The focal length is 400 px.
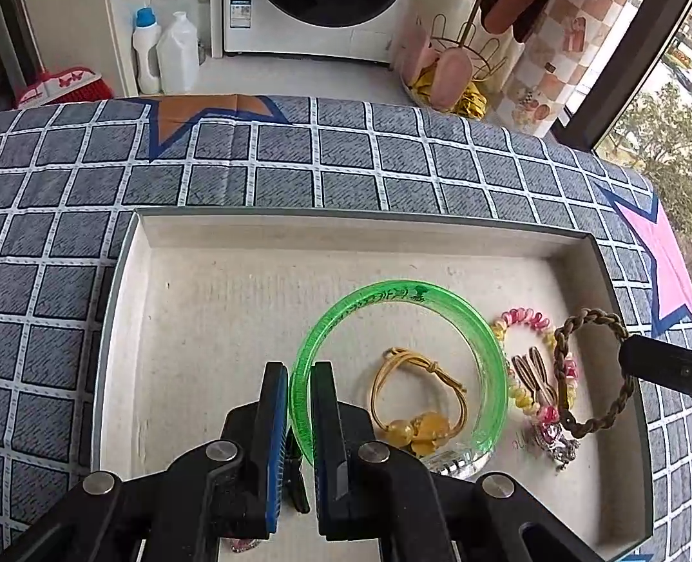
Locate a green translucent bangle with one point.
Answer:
(450, 308)

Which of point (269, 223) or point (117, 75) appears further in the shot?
point (117, 75)

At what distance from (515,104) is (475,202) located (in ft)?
2.698

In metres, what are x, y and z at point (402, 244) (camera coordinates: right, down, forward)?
(0.033, -0.021, 0.229)

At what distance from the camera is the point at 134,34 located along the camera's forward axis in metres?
0.863

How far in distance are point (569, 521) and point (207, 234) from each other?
269 mm

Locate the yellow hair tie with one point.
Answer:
[415,398]

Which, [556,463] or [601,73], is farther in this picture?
[601,73]

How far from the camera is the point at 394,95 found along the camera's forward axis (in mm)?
1214

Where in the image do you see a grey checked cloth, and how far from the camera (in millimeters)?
(6,282), 176 millimeters

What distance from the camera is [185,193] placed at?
0.230 m

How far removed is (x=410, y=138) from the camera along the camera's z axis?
0.289 meters

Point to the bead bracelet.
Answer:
[521, 321]

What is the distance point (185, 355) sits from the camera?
18.3cm

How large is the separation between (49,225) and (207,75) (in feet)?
3.709

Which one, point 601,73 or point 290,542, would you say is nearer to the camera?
point 290,542

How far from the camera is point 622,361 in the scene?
0.151 metres

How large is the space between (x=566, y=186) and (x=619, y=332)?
0.623 feet

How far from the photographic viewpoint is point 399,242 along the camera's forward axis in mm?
228

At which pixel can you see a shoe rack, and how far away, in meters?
[476, 44], 1.118 meters

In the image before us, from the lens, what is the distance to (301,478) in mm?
160

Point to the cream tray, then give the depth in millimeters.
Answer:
(360, 231), 215 millimeters

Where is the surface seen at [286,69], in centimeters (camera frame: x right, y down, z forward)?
(-18.3, -70.3, 117.8)
